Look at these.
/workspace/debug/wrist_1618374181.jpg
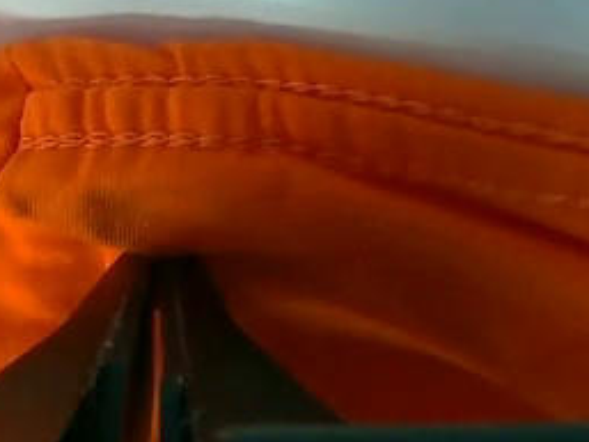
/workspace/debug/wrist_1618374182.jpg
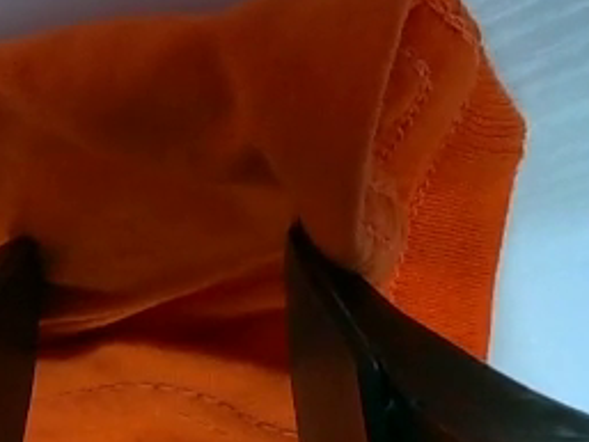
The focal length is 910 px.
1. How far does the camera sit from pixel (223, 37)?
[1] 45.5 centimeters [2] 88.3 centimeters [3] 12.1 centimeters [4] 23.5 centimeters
3
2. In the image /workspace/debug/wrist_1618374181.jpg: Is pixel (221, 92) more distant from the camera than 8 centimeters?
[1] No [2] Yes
2
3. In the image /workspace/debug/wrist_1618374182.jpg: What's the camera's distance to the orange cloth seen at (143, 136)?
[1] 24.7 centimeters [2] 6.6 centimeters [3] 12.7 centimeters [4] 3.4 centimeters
3
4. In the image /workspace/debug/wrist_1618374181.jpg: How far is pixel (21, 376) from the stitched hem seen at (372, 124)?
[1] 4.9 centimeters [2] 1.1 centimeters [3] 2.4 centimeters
1
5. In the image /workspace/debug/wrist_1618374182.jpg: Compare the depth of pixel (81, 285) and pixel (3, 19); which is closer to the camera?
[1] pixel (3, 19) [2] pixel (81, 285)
1
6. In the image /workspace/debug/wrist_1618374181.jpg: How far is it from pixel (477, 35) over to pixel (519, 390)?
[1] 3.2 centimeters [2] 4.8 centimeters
2
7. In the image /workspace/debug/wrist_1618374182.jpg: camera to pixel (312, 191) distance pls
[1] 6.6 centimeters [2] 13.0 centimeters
2
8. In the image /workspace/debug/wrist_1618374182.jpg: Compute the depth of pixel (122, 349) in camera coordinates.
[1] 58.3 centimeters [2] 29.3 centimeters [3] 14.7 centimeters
3
